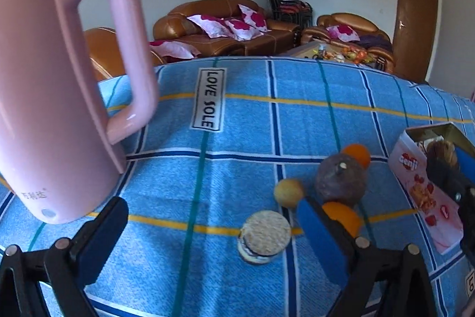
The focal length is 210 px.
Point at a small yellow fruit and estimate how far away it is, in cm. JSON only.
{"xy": [288, 192], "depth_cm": 15.6}
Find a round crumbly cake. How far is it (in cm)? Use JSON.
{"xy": [264, 242], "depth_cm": 11.7}
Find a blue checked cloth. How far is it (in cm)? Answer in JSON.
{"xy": [235, 117], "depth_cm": 23.2}
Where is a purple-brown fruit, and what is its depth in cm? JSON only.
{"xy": [340, 182], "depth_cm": 13.8}
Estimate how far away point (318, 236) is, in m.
0.081
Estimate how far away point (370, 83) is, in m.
0.246
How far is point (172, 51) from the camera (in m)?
1.172
